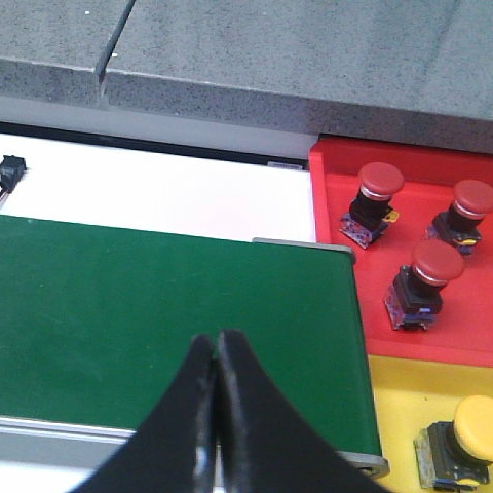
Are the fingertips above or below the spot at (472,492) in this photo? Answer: In the photo, the fingertips are above the spot at (472,492).
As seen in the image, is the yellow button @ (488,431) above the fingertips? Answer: No.
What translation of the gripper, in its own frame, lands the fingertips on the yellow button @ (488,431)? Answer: Using the gripper's own axes, the move from the fingertips to the yellow button @ (488,431) is 152 millimetres to the right, 135 millimetres down and 135 millimetres forward.
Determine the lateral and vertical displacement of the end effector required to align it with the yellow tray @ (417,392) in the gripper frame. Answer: Aligning the claw with the yellow tray @ (417,392) in gripper coordinates takes 149 millimetres to the right and 174 millimetres down.
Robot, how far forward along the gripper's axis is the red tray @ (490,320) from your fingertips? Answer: Looking down the gripper's axis, the fingertips are behind the red tray @ (490,320) by 283 millimetres.
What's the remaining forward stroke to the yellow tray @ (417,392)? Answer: Counting only the direction the gripper points, the yellow tray @ (417,392) is ahead of the jaw tips by 220 millimetres.
